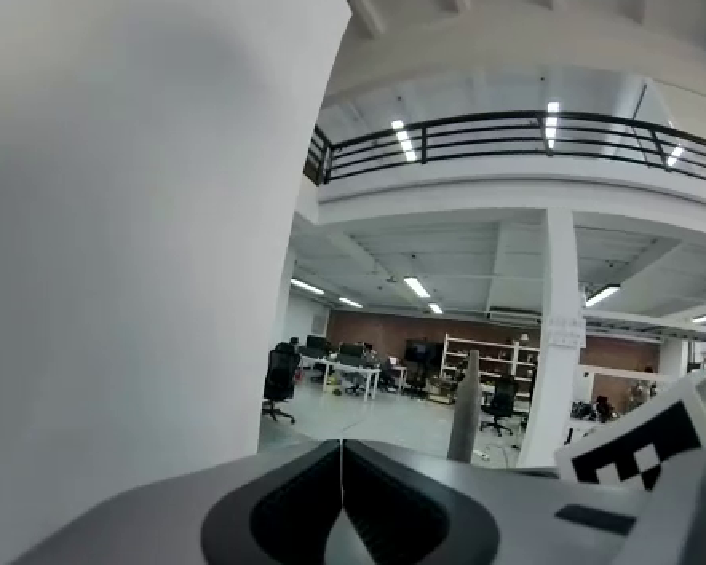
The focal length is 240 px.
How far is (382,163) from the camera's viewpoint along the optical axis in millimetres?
2928

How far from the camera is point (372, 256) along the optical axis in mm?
4149

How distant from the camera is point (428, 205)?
2.16 metres

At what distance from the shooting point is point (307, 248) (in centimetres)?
433.1

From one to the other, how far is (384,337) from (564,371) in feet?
16.26

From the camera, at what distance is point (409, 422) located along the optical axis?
3.98 m

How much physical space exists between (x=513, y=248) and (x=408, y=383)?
439.6 centimetres

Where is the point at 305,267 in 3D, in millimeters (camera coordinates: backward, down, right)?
(-5257, -345, -1027)

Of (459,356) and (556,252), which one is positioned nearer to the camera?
(556,252)

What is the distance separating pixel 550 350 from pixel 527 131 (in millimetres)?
2321

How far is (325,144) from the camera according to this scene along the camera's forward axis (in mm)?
3105

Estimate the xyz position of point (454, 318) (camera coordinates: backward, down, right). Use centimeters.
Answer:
(-573.9, 84.5, 253.7)

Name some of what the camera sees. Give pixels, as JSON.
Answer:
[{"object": "handle", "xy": [467, 403]}]

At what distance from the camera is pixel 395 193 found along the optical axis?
235.6 cm

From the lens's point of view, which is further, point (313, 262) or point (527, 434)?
point (313, 262)

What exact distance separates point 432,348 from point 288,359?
3.77m

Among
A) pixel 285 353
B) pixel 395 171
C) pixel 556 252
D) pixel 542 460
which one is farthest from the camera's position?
pixel 285 353

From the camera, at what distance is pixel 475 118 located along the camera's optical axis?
2441 mm
